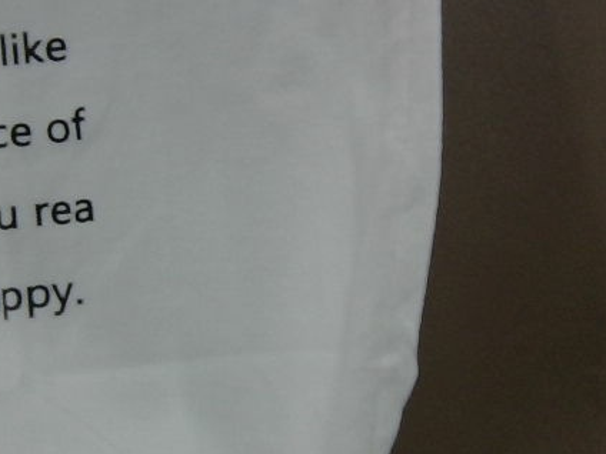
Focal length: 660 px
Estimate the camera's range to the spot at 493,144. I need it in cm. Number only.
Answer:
17.6
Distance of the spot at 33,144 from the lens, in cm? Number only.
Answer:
17.9
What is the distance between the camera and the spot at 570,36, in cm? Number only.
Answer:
17.5
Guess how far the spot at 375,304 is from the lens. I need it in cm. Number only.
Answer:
17.2
